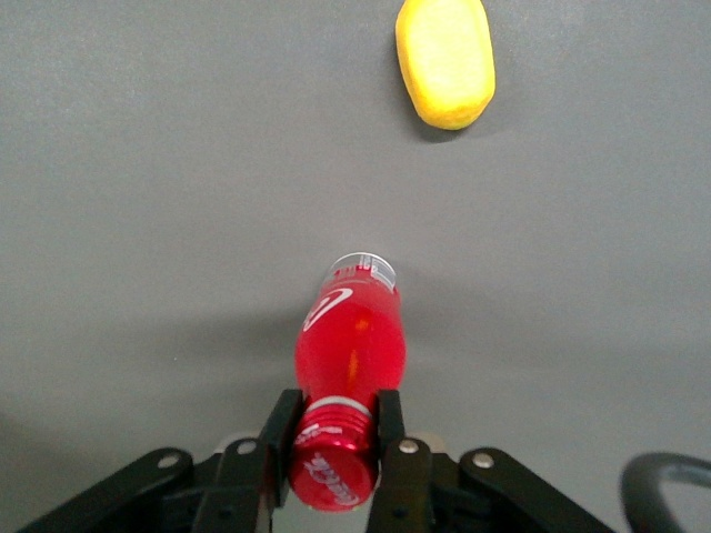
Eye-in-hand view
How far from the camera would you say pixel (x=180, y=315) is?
31.3 centimeters

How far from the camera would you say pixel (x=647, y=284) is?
29.6 centimeters

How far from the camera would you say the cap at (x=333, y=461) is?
11.8 centimeters

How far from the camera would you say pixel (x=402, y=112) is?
27.4 centimeters

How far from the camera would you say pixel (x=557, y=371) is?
31.3 centimeters

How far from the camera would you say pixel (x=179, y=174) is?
28.9 centimeters

